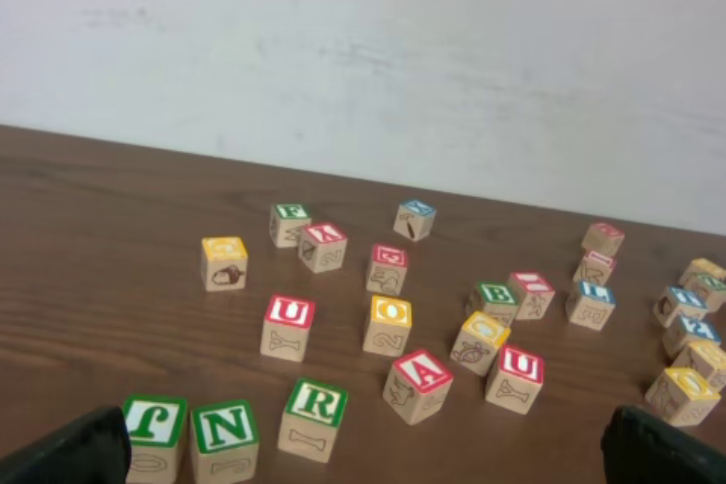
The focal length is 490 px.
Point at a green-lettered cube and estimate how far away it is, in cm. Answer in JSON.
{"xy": [316, 403], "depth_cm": 27.1}
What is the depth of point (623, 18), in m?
0.548
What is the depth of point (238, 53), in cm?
53.1
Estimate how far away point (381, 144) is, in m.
0.601
